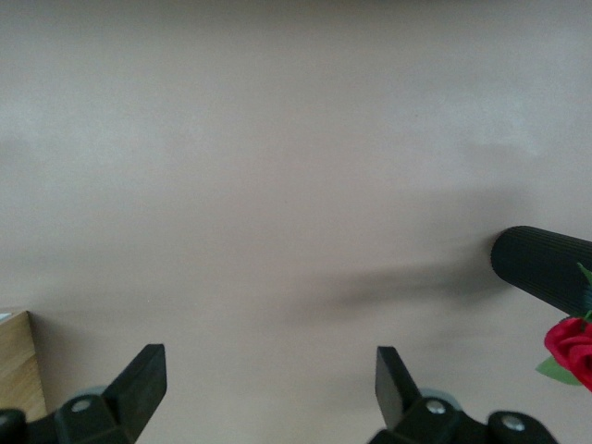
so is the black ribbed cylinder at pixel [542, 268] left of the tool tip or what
No
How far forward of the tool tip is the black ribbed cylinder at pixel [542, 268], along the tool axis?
11.3 inches
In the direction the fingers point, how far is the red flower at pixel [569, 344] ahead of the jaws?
3.0 inches
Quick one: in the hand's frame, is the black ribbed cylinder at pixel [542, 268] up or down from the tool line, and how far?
Down: 1.3 inches
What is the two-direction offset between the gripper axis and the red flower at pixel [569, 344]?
Right: 7.9 inches; down: 1.3 inches
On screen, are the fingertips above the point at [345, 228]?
No
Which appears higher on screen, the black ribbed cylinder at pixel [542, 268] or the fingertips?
The black ribbed cylinder at pixel [542, 268]
